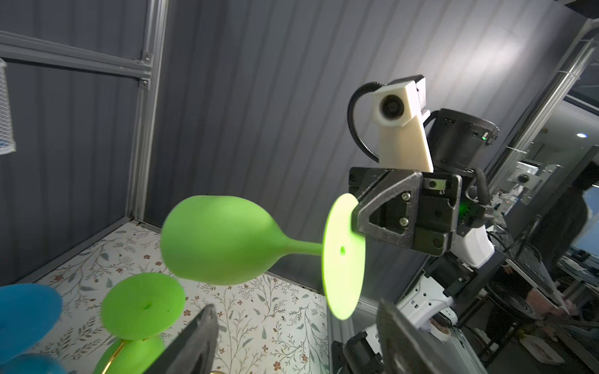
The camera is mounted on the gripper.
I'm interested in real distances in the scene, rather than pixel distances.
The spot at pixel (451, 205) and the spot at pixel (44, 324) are 36.7 centimeters apart.
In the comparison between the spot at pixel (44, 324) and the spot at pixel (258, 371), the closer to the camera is the spot at pixel (44, 324).
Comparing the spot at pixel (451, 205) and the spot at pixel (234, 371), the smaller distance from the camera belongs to the spot at pixel (451, 205).
